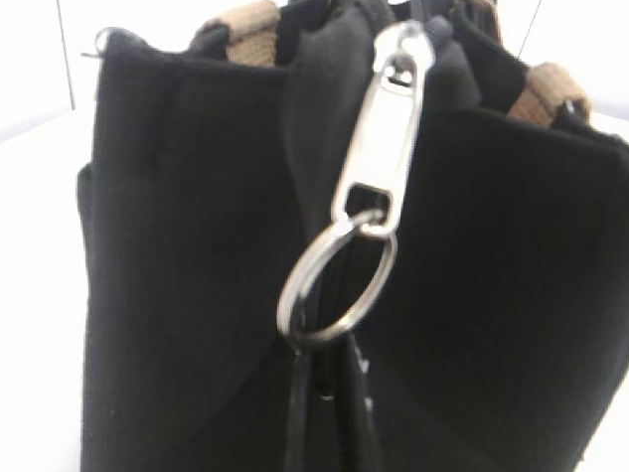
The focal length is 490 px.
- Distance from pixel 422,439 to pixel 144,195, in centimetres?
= 8.3
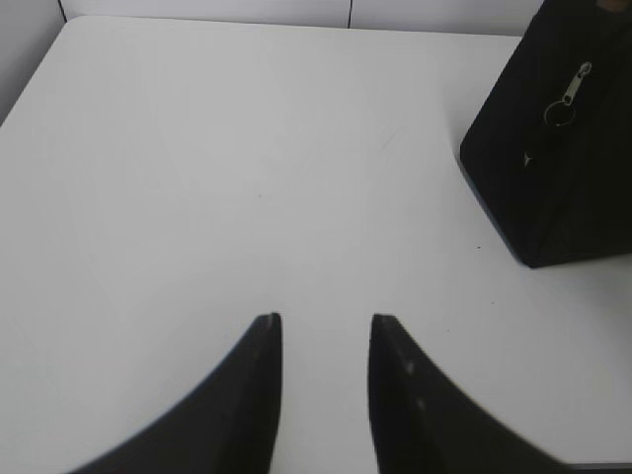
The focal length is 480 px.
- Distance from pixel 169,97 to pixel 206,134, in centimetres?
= 8.1
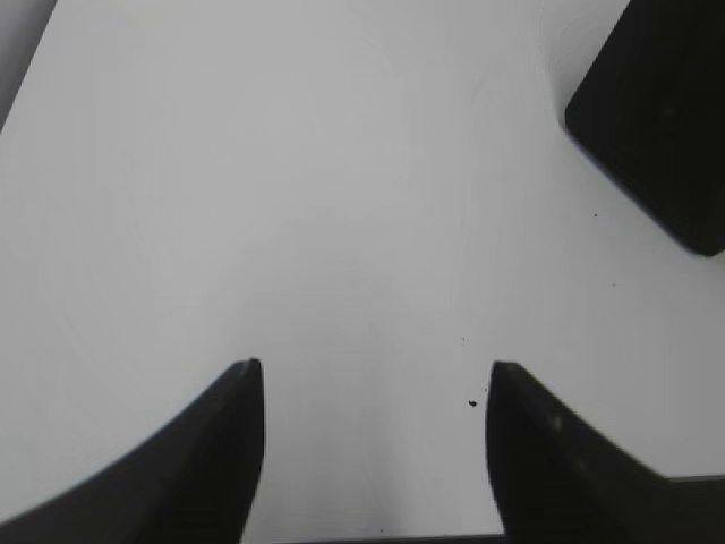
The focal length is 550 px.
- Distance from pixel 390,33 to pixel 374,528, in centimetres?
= 41.2
